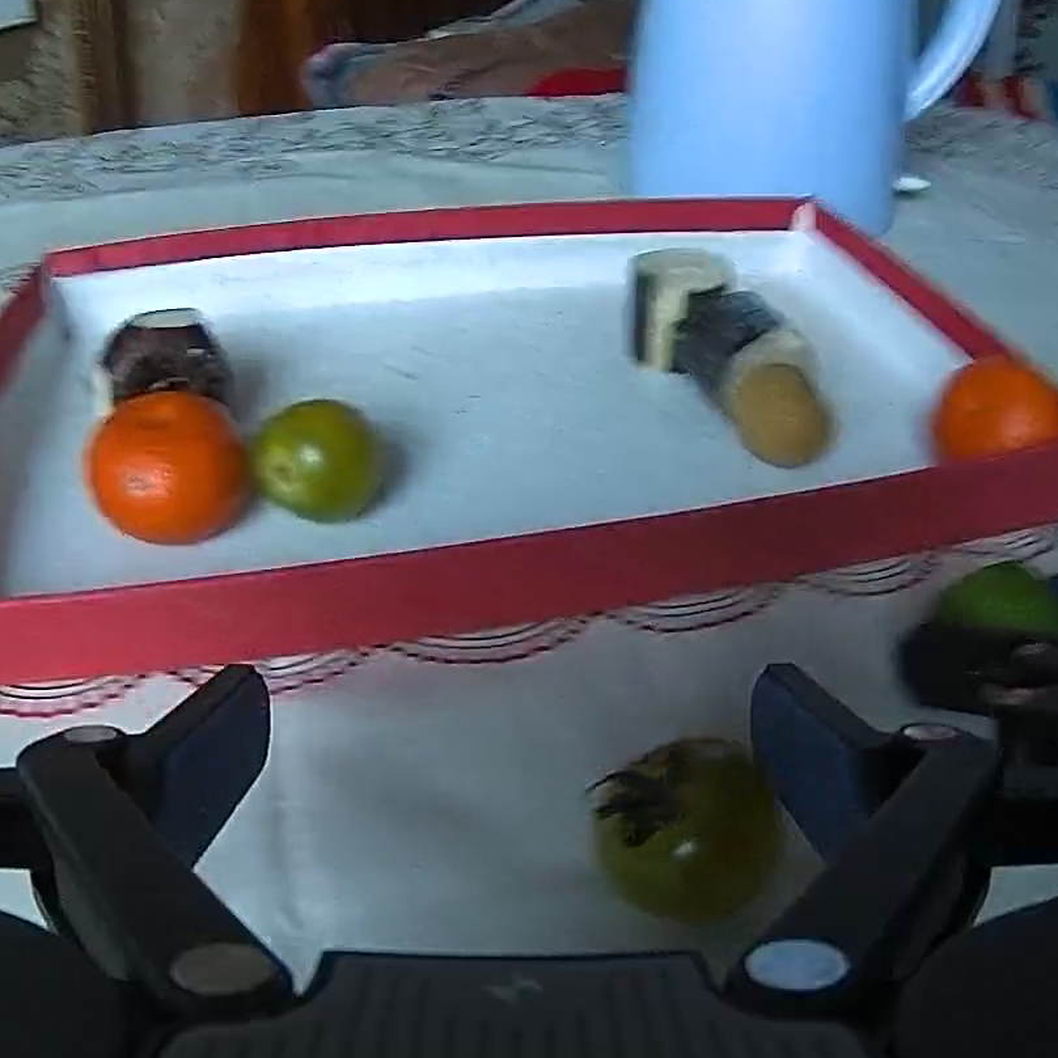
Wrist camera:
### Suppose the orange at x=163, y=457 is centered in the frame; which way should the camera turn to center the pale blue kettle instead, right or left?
Right

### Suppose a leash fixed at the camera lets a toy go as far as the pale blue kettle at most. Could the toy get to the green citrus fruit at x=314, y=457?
Yes

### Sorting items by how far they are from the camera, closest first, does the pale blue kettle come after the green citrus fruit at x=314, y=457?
Yes

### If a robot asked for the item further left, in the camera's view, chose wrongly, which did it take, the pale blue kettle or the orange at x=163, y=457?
The pale blue kettle

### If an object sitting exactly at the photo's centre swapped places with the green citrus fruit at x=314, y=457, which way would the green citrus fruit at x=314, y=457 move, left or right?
Right

